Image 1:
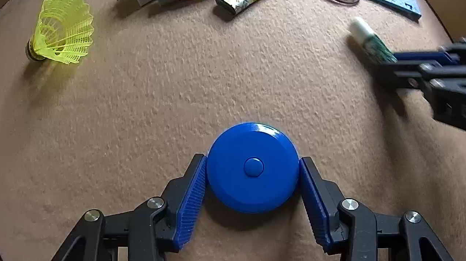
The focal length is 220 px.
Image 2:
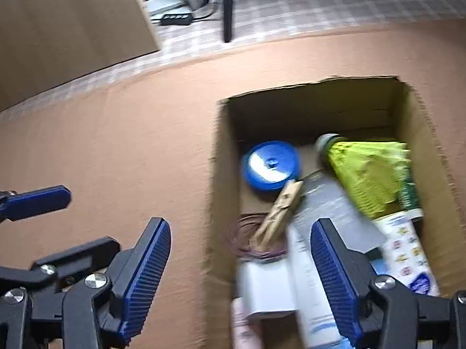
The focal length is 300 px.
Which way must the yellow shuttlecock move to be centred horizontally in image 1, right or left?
Right.
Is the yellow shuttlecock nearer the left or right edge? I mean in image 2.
Right.
